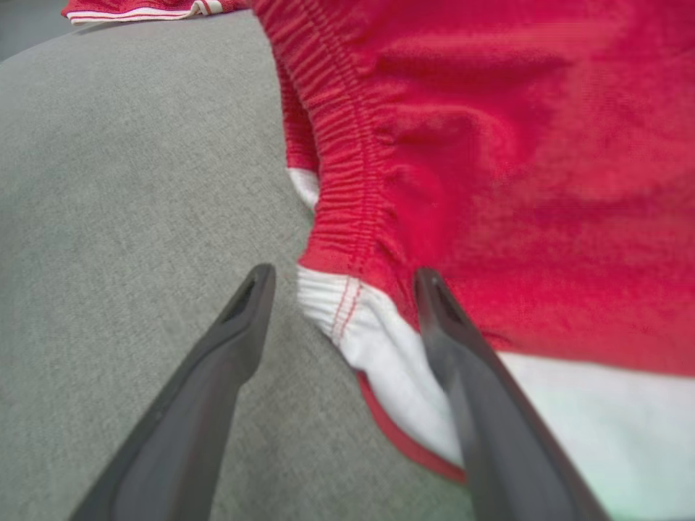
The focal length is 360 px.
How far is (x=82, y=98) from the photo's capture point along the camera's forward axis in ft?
0.675

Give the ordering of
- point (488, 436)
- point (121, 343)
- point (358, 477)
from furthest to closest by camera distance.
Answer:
point (121, 343) > point (358, 477) > point (488, 436)

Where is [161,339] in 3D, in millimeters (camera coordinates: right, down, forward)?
(-59, 25, 112)

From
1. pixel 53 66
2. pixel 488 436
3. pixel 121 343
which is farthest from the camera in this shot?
pixel 53 66

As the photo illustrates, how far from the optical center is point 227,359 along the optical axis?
0.242ft

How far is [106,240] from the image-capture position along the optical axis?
139 mm

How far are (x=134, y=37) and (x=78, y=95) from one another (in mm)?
84

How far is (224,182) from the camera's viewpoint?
0.491ft

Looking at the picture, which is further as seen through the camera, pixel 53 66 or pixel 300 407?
pixel 53 66

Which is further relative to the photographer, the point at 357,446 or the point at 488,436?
the point at 357,446

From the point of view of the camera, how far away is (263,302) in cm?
8.9

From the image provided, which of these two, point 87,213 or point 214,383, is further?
point 87,213

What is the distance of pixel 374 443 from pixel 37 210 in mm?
172

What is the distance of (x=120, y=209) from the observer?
14.7 centimetres

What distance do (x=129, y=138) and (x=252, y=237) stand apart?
0.331 feet

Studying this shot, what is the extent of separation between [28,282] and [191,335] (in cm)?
7.7

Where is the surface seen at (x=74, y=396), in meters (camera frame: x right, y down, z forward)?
(-0.082, 0.041, 0.105)

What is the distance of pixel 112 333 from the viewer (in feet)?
0.379

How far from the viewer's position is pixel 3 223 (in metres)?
0.152

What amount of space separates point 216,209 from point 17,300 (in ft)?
0.262

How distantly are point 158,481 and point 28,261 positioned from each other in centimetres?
13.4

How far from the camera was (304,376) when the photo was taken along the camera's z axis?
10.1cm

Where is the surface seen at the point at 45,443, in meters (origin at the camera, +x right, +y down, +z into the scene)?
(-0.086, 0.052, 0.098)
